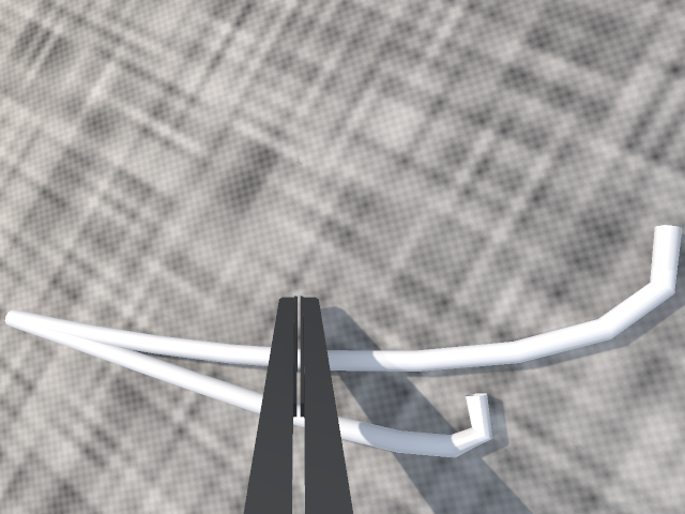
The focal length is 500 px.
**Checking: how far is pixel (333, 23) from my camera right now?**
Around 5.4 in.

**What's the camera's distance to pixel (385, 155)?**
Around 5.1 in.

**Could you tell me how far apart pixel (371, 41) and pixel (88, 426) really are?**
Around 5.2 in.

